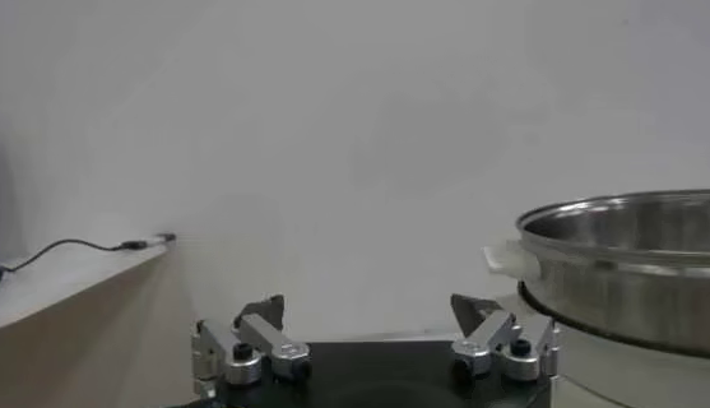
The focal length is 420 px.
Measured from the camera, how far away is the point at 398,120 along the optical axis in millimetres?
679

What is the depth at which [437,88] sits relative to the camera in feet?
2.203

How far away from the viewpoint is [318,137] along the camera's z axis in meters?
0.687

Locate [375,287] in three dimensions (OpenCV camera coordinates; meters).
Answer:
(0.034, 0.141, 0.709)

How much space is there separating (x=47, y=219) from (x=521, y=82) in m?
0.837

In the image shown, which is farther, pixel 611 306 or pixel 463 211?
pixel 463 211

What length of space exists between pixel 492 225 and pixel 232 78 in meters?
0.490

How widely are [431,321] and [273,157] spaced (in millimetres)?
384

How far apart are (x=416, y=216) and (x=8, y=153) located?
0.716 meters

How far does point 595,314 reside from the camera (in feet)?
1.096

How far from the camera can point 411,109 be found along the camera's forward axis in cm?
67.6

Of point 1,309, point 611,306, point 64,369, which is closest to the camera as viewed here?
point 611,306

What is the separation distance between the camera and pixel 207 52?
2.232 feet

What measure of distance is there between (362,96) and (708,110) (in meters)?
0.542

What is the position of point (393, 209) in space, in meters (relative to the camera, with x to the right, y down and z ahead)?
(0.063, 0.010, 0.694)

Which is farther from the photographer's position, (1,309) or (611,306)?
(1,309)

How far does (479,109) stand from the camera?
672 millimetres

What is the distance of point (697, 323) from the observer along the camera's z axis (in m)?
0.282

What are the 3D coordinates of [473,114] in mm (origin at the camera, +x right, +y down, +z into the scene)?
(189, -144, 673)

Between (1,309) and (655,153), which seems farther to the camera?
(655,153)

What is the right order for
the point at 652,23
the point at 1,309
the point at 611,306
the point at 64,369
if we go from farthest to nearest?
the point at 64,369 → the point at 652,23 → the point at 1,309 → the point at 611,306

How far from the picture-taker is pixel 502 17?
65.7cm

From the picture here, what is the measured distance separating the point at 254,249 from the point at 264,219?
54 millimetres
